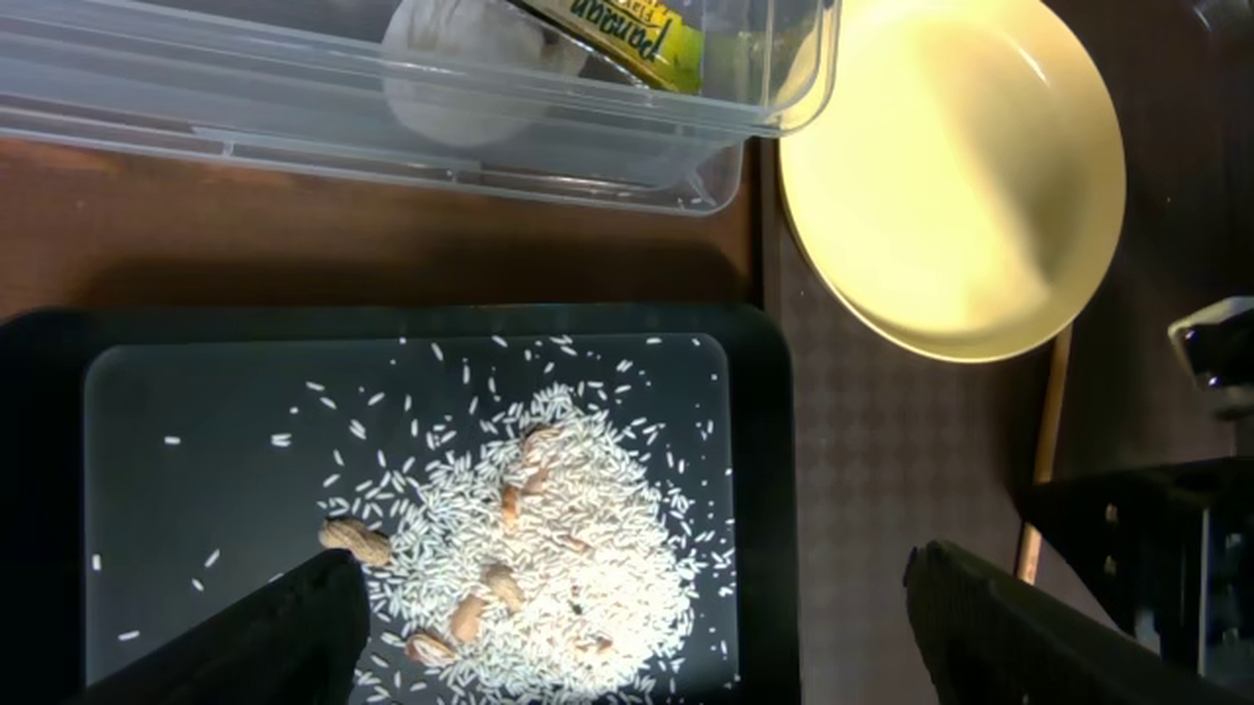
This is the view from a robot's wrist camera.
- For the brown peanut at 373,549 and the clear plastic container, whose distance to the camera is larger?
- The brown peanut.
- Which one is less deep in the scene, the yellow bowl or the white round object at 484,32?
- The white round object.
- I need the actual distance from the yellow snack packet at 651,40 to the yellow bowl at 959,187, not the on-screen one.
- Around 16.7 cm.
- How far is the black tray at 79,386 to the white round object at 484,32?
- Around 19.5 cm.
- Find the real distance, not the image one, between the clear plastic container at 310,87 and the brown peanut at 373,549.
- Around 16.6 cm.
